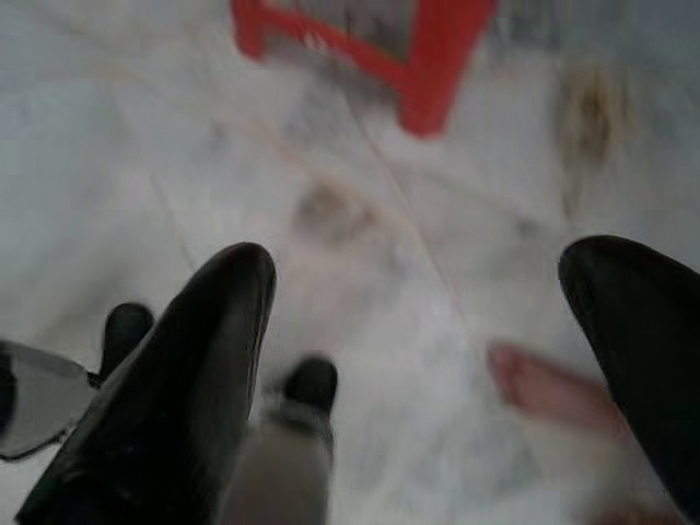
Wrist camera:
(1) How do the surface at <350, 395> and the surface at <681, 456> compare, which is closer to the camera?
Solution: surface at <681, 456>
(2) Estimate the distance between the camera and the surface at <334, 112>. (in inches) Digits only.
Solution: 26.3
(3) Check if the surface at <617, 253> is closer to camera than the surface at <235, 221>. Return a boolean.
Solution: true
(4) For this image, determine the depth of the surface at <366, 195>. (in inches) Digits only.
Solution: 25.9
